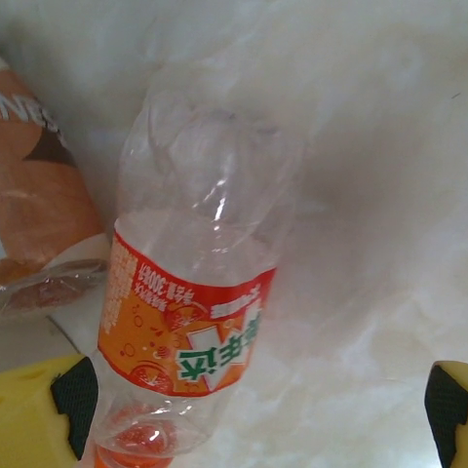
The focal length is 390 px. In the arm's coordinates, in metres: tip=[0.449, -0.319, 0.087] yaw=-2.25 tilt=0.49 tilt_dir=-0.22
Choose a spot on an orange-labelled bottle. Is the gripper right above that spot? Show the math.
Orange-labelled bottle: at (191, 322)
Spot straight below the gripper: (297, 317)
Error right in the image ≈ -0.023 m
Error up in the image ≈ 0.010 m
Image right, in the arm's axes = (cos(yaw), sin(yaw)) = (cos(-2.25), sin(-2.25)) = (-0.628, -0.778)
Image up, in the arm's axes = (-sin(yaw), cos(yaw)) = (0.778, -0.628)
Move = error right × image right + error up × image up = -0.023 × (-0.628, -0.778) + 0.010 × (0.778, -0.628) = (0.022, 0.012) m
Goal = tip + move = (0.449, -0.319) + (0.022, 0.012) = (0.471, -0.307) m
Length of the move = √(0.022² + 0.012²) = 0.025 m
Lined up (within 0.02 m)? 0.025 ≥ 0.02, so no
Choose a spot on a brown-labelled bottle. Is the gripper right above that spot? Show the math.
Brown-labelled bottle: at (11, 195)
Spot straight below the gripper: (297, 317)
Error right in the image ≈ -0.091 m
Error up in the image ≈ 0.047 m
Image right, in the arm's axes = (cos(yaw), sin(yaw)) = (cos(-2.25), sin(-2.25)) = (-0.628, -0.778)
Image up, in the arm's axes = (-sin(yaw), cos(yaw)) = (0.778, -0.628)
Move = error right × image right + error up × image up = -0.091 × (-0.628, -0.778) + 0.047 × (0.778, -0.628) = (0.094, 0.041) m
Goal = tip + move = (0.449, -0.319) + (0.094, 0.041) = (0.543, -0.278) m
Length of the move = √(0.094² + 0.041²) = 0.103 m
Lined up (within 0.02 m)? 0.103 ≥ 0.02, so no
